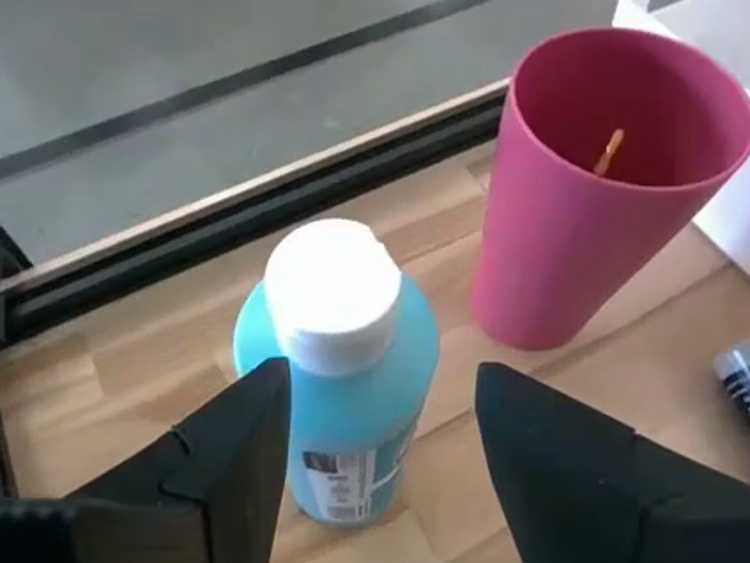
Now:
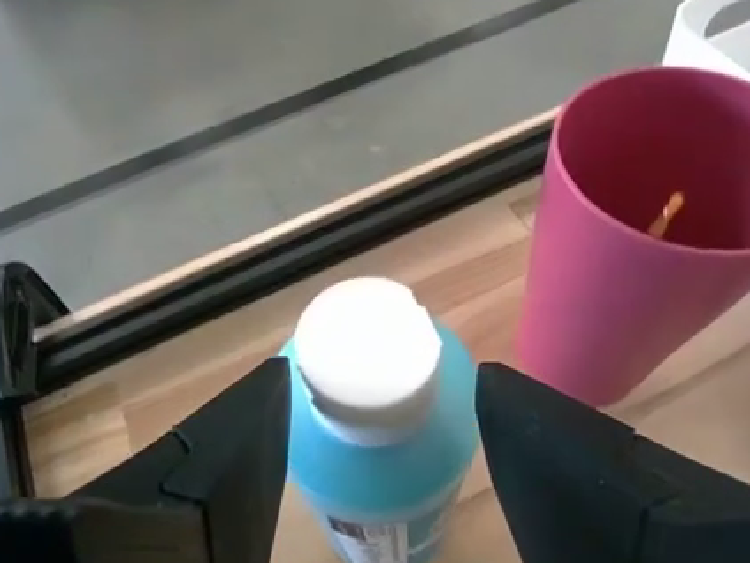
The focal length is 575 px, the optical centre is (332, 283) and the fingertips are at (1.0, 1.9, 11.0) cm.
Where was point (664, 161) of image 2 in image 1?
[608, 112]
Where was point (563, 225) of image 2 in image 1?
[517, 166]
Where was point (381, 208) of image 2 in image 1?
[343, 166]
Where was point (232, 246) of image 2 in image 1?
[195, 204]
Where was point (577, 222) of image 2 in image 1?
[530, 162]
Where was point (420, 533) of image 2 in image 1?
[384, 465]
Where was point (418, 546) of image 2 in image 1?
[382, 479]
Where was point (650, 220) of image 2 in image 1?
[594, 161]
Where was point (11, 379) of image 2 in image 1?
out of view
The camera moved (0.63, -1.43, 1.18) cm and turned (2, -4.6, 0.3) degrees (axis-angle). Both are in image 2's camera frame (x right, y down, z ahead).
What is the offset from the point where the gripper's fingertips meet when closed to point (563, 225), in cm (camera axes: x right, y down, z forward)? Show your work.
Match in image 1: (517, 166)
Lens distortion: small
Without the rotation = (517, 166) rotated by (-2, 4.6, -0.3) degrees = (567, 183)
Shift in y = 183 - 225 = -42 px
Pixels from centre = 183 - 283 = -100 px
Depth = (focal length × move down - pixels from centre × move ahead) / shift = (575 × (-1.43) - (-100) × 1.18) / (-42) = (-822.25 - (-118)) / (-42) = -704.25 / (-42) = 16.8 cm
Right of the camera = (x - centre x) × depth / focal length = (563 - 332) × 16.8 / 575 = 6.7 cm
Down from the camera = (y - centre y) × depth / focal length = (225 - 283) × 16.8 / 575 = -1.7 cm
Offset = (right, down, depth) - fingertips = (6.7, -1.7, 16.8) - (1.0, 1.9, 11.0) = (5.7, -3.6, 5.8) cm
Between the fingers? no
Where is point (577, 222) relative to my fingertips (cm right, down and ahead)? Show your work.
Match in image 1: (530, 162)
Lens distortion: small
Without the rotation = (530, 162) rotated by (-2, 4.6, -0.3) degrees = (581, 178)
Shift in y = 178 - 222 = -44 px
Pixels from centre = 178 - 283 = -105 px
Depth = (focal length × move down - pixels from centre × move ahead) / shift = (575 × (-1.43) - (-105) × 1.18) / (-44) = (-822.25 - (-123.9)) / (-44) = -698.35 / (-44) = 15.9 cm
Right of the camera = (x - centre x) × depth / focal length = (577 - 332) × 15.9 / 575 = 6.8 cm
Down from the camera = (y - centre y) × depth / focal length = (222 - 283) × 15.9 / 575 = -1.7 cm
Offset = (right, down, depth) - fingertips = (6.8, -1.7, 15.9) - (1.0, 1.9, 11.0) = (5.8, -3.6, 4.9) cm
Between the fingers? no
